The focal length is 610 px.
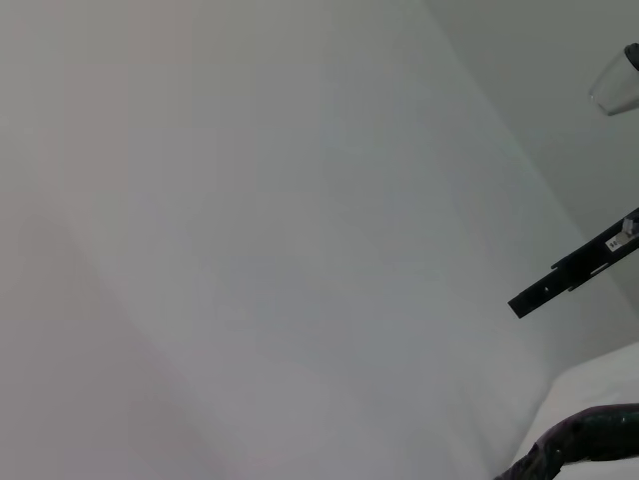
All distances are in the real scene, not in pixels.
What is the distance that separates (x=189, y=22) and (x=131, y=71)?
9.2 cm

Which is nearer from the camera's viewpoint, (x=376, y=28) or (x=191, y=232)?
(x=191, y=232)

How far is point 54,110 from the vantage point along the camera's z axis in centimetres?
44.3

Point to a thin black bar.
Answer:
(574, 275)

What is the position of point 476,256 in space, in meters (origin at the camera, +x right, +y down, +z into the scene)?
(0.190, 0.016, 0.707)

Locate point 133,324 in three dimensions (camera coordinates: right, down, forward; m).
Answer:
(-0.123, 0.056, 0.420)

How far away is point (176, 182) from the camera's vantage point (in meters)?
0.486

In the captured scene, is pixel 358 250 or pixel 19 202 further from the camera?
pixel 358 250

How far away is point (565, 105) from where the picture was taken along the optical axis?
0.840m

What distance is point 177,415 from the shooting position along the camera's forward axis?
415 millimetres

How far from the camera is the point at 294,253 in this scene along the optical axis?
53.3cm

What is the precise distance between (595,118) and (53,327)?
28.96 inches

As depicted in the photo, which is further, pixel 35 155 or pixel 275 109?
pixel 275 109

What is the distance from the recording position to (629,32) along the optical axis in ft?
2.568

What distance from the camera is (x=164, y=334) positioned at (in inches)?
16.99

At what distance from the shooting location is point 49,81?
1.474 feet

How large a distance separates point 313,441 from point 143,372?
0.146m

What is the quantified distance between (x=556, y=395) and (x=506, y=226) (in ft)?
0.693

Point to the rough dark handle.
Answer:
(589, 440)
